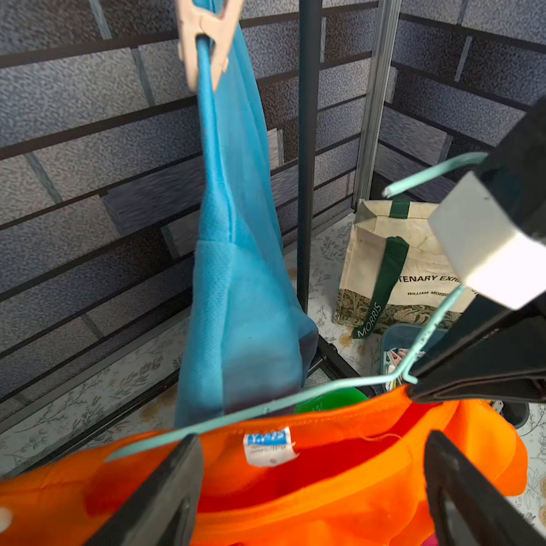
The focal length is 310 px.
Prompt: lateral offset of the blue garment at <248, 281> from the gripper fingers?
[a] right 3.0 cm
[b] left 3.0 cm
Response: [b] left 3.0 cm

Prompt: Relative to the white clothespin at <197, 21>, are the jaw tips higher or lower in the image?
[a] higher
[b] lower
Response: [b] lower

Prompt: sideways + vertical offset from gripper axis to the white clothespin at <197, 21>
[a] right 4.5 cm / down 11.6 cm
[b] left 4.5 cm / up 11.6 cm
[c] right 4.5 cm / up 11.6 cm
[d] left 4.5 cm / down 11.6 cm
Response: [b] left 4.5 cm / up 11.6 cm

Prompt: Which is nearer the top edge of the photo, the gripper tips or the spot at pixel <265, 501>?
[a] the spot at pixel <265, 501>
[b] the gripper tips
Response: [b] the gripper tips

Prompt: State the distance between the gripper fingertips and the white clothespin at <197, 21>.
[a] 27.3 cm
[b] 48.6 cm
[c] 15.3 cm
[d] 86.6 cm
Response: [c] 15.3 cm

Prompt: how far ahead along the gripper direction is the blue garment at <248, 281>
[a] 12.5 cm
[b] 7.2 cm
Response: [b] 7.2 cm

